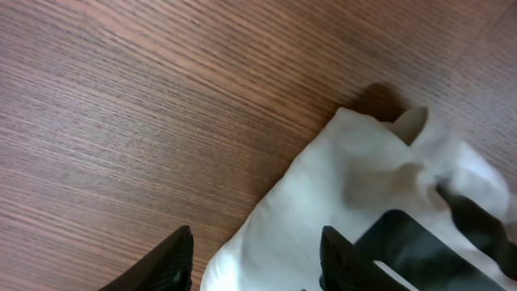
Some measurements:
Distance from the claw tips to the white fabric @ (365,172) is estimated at 5.8 centimetres.
